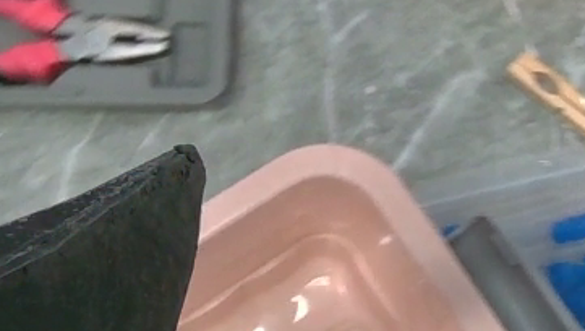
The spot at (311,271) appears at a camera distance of 37.4 centimeters.
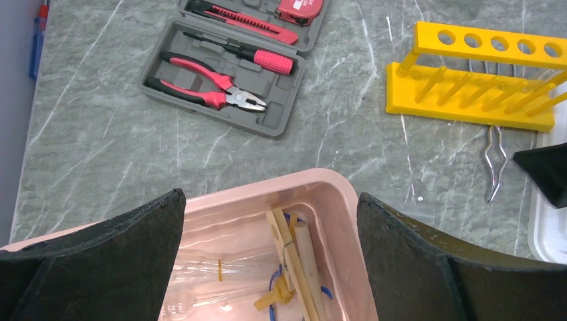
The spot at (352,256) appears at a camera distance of 24.9 centimeters.
